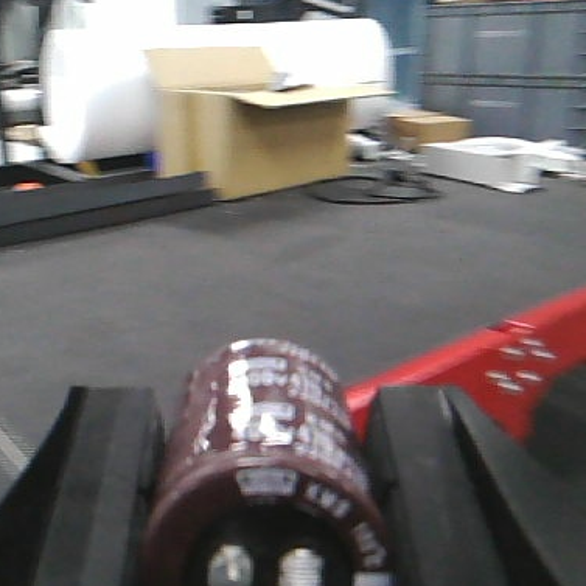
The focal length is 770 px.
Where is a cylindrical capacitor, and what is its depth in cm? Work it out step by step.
Location: (266, 445)
Opposite edges: (157, 484), (369, 484)
Size in pixels = 369 - 157 = 212 px
Actual size ~ 2.7 cm
Depth = focal length * actual size / size in pixels = 770 * 2.7 / 212 = 9.8 cm
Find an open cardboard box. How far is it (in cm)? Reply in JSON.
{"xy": [247, 126], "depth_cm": 169.1}
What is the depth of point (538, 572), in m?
0.08
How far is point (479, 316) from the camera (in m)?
1.07
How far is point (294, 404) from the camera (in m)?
0.11
